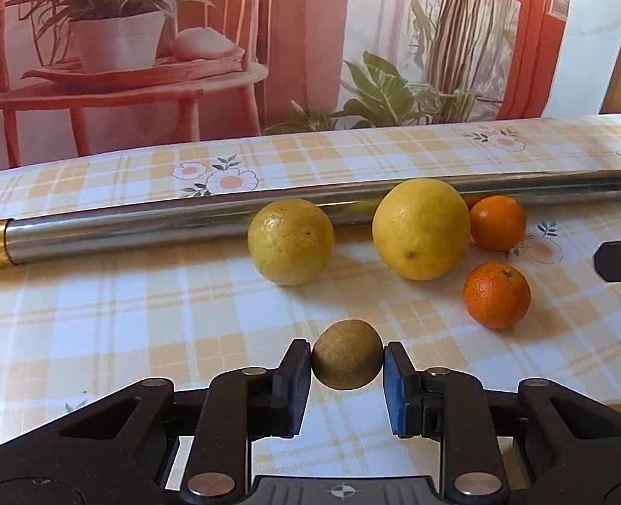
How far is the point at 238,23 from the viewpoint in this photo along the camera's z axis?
1.876 ft

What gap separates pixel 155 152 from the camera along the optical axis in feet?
1.21

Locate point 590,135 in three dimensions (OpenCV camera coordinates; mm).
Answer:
(328, -138, 448)

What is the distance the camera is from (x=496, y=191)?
0.29 meters

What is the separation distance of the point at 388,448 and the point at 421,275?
98 mm

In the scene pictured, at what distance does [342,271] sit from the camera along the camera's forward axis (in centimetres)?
26.3

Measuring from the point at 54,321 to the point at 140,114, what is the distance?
0.49 m

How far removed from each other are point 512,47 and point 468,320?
593mm

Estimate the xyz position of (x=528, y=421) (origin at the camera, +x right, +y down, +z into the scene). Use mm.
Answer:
(45, 36, 83)

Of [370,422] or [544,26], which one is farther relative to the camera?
[544,26]

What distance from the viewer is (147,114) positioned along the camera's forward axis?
0.63 metres

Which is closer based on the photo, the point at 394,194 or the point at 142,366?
the point at 142,366

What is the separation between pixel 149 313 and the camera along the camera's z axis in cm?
23.2

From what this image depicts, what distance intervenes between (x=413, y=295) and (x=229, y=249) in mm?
112

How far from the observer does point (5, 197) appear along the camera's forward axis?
31.3 centimetres

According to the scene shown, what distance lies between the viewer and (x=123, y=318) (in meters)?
0.23

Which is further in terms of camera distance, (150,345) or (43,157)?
(43,157)

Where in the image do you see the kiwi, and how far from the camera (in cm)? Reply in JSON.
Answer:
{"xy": [348, 363], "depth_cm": 14.3}
